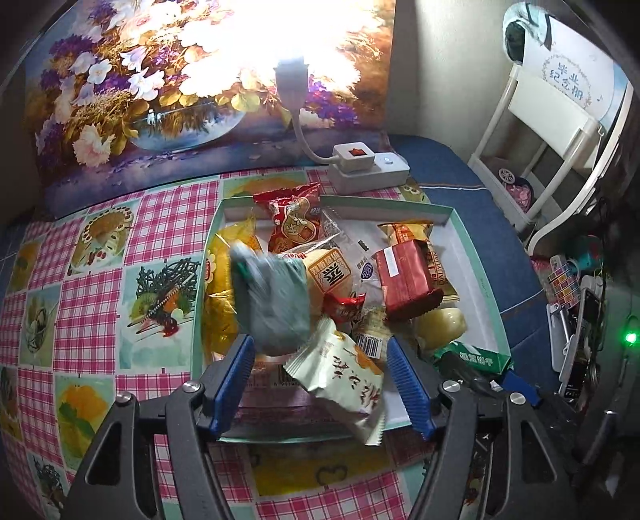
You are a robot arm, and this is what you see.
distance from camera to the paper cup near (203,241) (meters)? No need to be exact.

Not found.

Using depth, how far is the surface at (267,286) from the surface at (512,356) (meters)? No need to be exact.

Roughly 0.30 m.

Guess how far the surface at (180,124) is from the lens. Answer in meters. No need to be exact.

Roughly 0.25 m.

